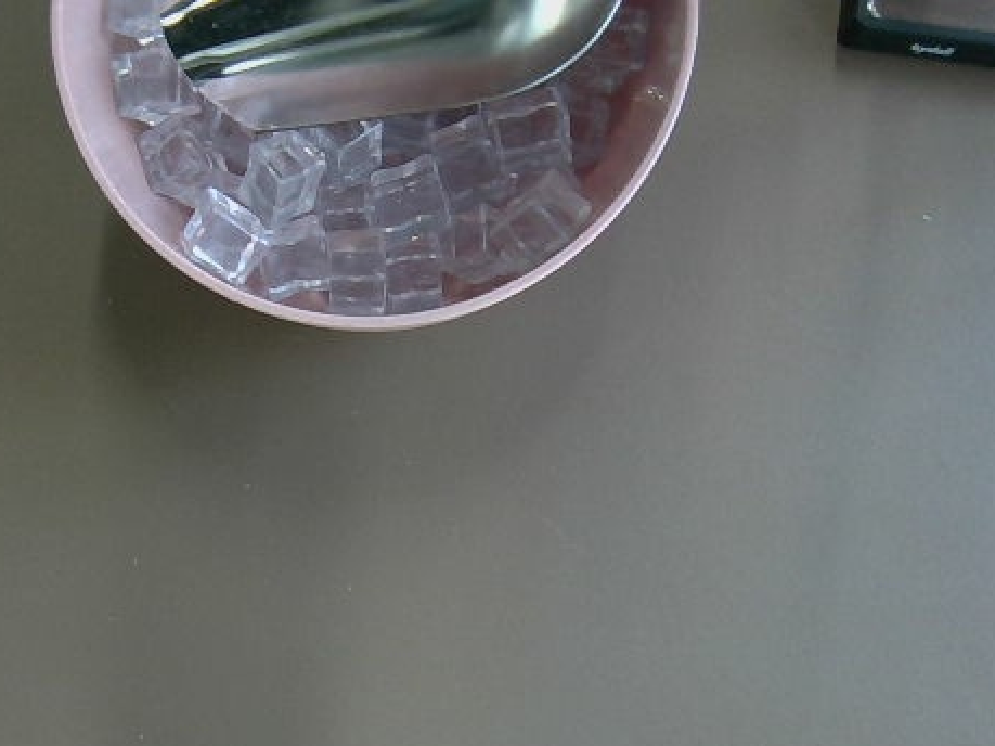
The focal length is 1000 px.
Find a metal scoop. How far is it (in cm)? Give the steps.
Position in the image: (280, 61)
Edges: (181, 63), (569, 63)
Span in pixels = 569 - 181 = 388 px
Physical span ≈ 12.3 cm
Distance from the camera = focal length * physical span / span in pixels = 1000 * 12.3 / 388 = 31.7 cm
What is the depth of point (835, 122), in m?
0.389
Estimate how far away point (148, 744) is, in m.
0.393
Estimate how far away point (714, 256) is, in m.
0.390
